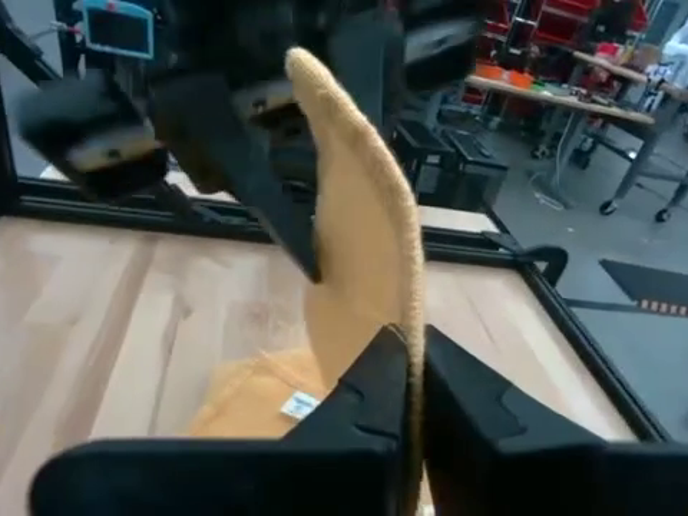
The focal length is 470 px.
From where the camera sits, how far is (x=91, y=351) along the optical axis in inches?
17.43

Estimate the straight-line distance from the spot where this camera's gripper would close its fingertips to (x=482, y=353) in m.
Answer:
0.480

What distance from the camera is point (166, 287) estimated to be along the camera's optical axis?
1.763 feet

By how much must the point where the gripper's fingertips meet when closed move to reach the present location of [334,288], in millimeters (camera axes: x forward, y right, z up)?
(42, -18, 9)

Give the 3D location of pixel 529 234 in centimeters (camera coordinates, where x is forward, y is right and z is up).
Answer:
(285.2, 115.7, 14.7)

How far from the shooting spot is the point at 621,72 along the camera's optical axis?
325.3cm

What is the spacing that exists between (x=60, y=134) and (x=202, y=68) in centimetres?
5.5

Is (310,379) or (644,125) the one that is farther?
(644,125)

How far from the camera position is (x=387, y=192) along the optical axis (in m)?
0.104

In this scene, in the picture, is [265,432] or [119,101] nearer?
[119,101]

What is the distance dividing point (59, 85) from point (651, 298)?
2965 mm

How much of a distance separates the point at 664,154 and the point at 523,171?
1.528 m

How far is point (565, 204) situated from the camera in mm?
3384

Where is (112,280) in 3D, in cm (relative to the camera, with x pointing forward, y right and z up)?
(52.8, -25.7, -2.5)

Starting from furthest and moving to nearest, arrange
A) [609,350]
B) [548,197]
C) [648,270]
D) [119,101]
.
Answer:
[548,197], [648,270], [609,350], [119,101]

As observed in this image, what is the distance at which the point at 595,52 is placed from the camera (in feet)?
12.298

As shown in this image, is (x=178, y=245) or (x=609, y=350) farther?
(x=609, y=350)

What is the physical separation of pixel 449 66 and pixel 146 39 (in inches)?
93.93

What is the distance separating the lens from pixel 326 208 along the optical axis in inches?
5.56

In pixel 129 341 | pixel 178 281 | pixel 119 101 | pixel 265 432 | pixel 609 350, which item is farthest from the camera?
pixel 609 350

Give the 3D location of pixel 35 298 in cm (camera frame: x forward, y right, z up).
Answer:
(48.3, -31.3, -4.2)

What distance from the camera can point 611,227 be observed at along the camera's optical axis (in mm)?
3221

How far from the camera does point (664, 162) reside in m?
3.893

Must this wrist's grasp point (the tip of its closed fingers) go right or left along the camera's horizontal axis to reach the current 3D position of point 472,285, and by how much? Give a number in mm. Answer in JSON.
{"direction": "right", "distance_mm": 173}

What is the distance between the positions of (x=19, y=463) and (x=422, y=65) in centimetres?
38.6

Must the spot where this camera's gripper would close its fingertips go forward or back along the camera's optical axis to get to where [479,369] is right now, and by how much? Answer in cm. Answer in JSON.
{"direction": "back", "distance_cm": 2.9}

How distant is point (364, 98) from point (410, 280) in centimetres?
9.4
